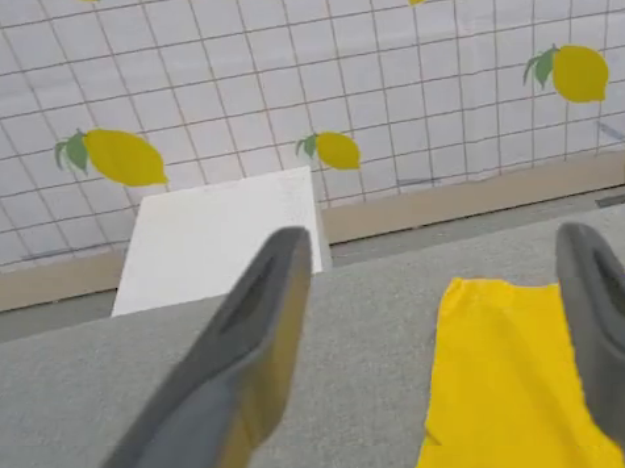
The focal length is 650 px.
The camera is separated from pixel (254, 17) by 73.4 cm.
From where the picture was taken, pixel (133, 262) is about 77.4 cm away.
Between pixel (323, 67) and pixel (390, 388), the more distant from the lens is pixel (323, 67).
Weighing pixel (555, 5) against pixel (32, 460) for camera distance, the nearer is pixel (32, 460).
